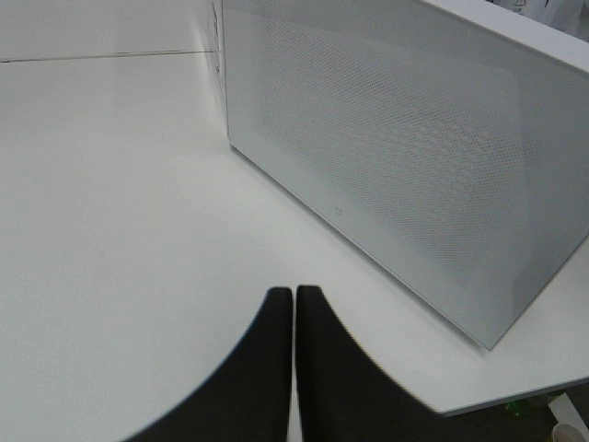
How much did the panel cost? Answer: Can't tell from a photo
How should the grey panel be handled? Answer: Gently, by its edges
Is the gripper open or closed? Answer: Closed, or nearly so
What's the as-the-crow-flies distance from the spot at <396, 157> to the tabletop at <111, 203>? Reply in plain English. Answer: I'd say 294 mm.
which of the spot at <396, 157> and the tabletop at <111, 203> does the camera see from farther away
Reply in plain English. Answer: Probably the tabletop.
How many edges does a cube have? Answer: A cube has twelve edges.
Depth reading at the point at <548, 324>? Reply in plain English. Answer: 402 mm, roughly.
